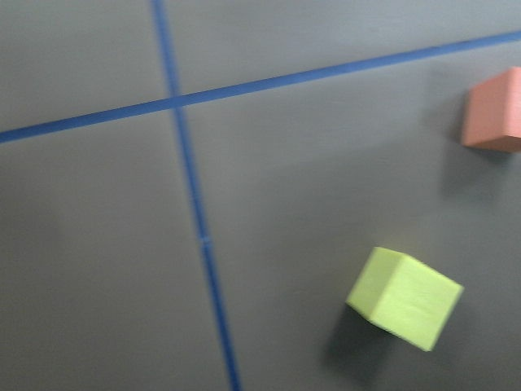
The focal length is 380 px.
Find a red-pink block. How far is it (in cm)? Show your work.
Pixel: (492, 122)
Edge pixels: (491, 79), (491, 149)
Size in the image = 149 − 79 = 70 px
Actual size ≈ 6.6 cm
Distance from the camera = focal length × actual size ÷ size in the image = 380 × 6.6 ÷ 70 = 35.8 cm
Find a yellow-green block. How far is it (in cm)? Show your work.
Pixel: (399, 293)
Edge pixels: (386, 329), (421, 262)
Size in the image = √((421 − 386)² + (329 − 262)²) = 76 px
Actual size ≈ 6.3 cm
Distance from the camera = focal length × actual size ÷ size in the image = 380 × 6.3 ÷ 76 = 31.5 cm
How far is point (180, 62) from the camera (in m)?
0.355
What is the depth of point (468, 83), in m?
0.384
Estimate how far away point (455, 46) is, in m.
0.383
